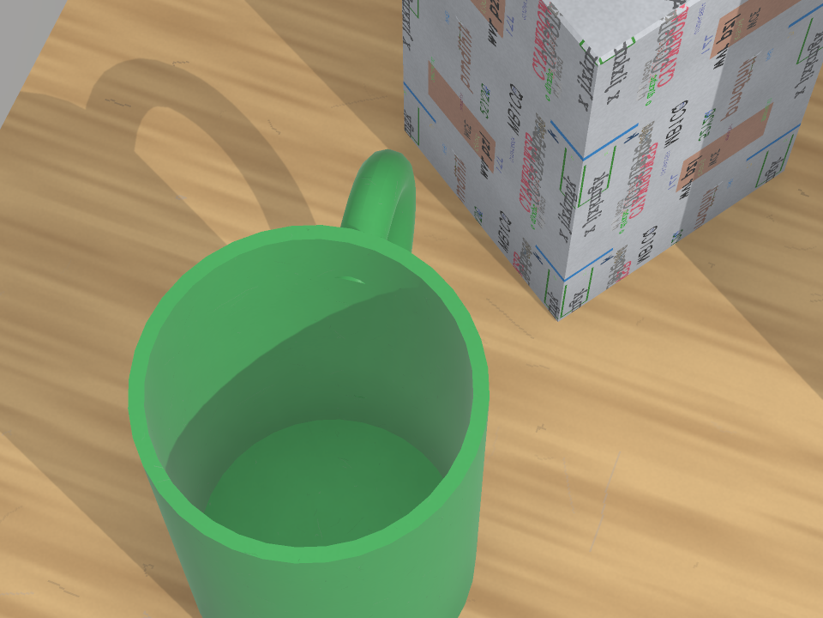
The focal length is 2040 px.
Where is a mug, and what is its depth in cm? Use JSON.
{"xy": [318, 418], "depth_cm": 48.0}
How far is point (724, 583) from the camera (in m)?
0.469
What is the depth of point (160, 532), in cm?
47.5
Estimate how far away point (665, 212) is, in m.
0.478
